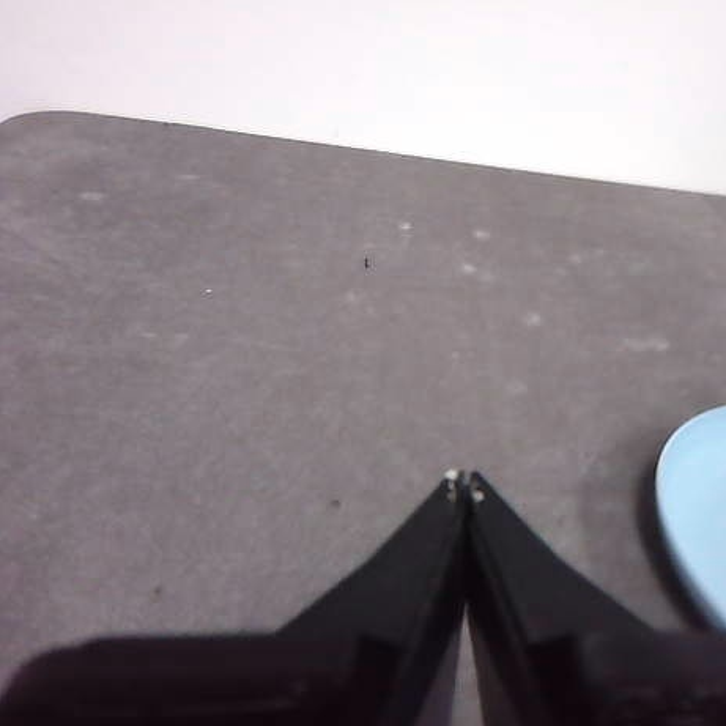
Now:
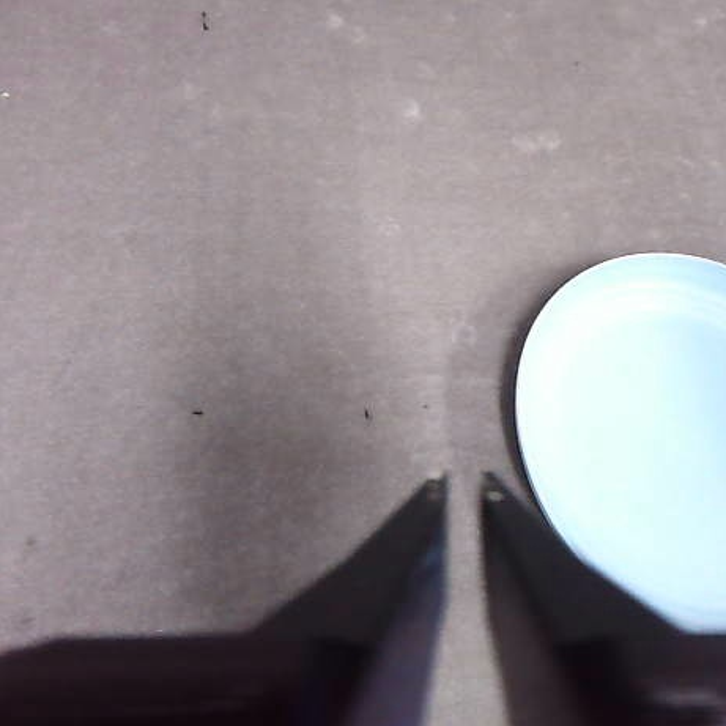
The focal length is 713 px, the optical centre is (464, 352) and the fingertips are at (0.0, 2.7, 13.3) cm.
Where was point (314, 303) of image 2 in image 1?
[447, 433]
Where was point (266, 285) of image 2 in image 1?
[405, 418]
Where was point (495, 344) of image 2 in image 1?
[626, 478]
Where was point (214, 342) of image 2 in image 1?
[355, 453]
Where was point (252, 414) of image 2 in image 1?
[387, 510]
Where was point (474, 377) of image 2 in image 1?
[608, 502]
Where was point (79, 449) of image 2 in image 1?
[220, 521]
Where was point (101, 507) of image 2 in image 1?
[232, 570]
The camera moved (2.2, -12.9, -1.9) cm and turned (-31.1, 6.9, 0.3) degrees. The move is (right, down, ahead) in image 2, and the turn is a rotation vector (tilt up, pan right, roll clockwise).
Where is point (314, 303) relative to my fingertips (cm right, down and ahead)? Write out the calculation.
Same point in image 1: (447, 433)
Lens distortion: small
Corrected for the turn = (447, 433) rotated by (31.1, -6.9, -0.3) degrees = (352, 24)
Shift in y = 24 − 303 = -279 px
Pixels from centre = 24 − 352 = -328 px
Depth = (focal length × move down − pixels from centre × move ahead) / shift = (713 × (-12.9) − (-328) × (-1.9)) / (-279) = (-9197.7 − 623.2) / (-279) = -9820.9 / (-279) = 35.2 cm
Right of the camera = (x − centre x) × depth / focal length = (314 − 464) × 35.2 / 713 = -7.4 cm
Down from the camera = (y − centre y) × depth / focal length = (303 − 352) × 35.2 / 713 = -2.4 cm
From the fingertips = (right, down, depth) − fingertips = (-7.4, -2.4, 35.2) − (0.0, 2.7, 13.3) = (-7.4, -5.1, 21.9) cm
Is that point where the fingertips would close? no
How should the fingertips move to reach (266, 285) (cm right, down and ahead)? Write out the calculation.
Same point in image 1: (405, 418)
Lens distortion: small
Corrected for the turn = (405, 418) rotated by (31.1, -6.9, -0.3) degrees = (303, 5)
Shift in y = 5 − 285 = -280 px
Pixels from centre = 5 − 352 = -347 px
Depth = (focal length × move down − pixels from centre × move ahead) / shift = (713 × (-12.9) − (-347) × (-1.9)) / (-280) = (-9197.7 − 659.3) / (-280) = -9857 / (-280) = 35.2 cm
Right of the camera = (x − centre x) × depth / focal length = (266 − 464) × 35.2 / 713 = -9.8 cm
Down from the camera = (y − centre y) × depth / focal length = (285 − 352) × 35.2 / 713 = -3.3 cm
From the fingertips = (right, down, depth) − fingertips = (-9.8, -3.3, 35.2) − (0.0, 2.7, 13.3) = (-9.8, -6.0, 21.9) cm
Is that point where the fingertips would close? no
